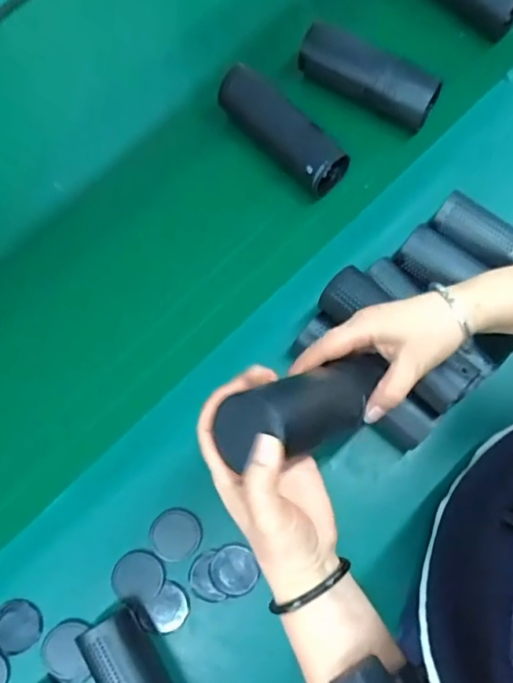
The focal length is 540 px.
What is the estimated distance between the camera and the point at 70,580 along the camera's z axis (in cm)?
53.0

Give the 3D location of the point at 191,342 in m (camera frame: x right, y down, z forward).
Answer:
(-0.078, 0.007, 0.675)

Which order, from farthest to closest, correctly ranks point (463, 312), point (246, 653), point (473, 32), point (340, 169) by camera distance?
point (473, 32)
point (340, 169)
point (246, 653)
point (463, 312)

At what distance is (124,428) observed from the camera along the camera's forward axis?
65.6 cm

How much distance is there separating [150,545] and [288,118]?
0.489 m

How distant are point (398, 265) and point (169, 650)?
461 mm

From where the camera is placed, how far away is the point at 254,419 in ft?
1.028

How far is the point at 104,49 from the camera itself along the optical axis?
77.8 centimetres

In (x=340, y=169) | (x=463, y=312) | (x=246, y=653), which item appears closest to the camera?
(x=463, y=312)

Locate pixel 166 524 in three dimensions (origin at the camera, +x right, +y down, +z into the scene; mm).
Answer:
(-92, 191, 535)

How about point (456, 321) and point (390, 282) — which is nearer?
point (456, 321)

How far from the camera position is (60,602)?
0.521 m

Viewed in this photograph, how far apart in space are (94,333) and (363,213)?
1.161 feet

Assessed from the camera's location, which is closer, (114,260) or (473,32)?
(114,260)

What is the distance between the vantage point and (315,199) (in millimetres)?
646

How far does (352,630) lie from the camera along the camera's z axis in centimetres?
30.3

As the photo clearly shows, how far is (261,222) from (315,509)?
397mm

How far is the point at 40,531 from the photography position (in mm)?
555

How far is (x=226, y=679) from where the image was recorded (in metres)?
0.489

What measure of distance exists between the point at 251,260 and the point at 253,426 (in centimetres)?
37.7

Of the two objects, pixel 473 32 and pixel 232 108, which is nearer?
pixel 232 108

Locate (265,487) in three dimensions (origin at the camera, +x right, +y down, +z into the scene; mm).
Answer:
(5, 85, 297)

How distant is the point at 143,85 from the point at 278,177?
0.938ft
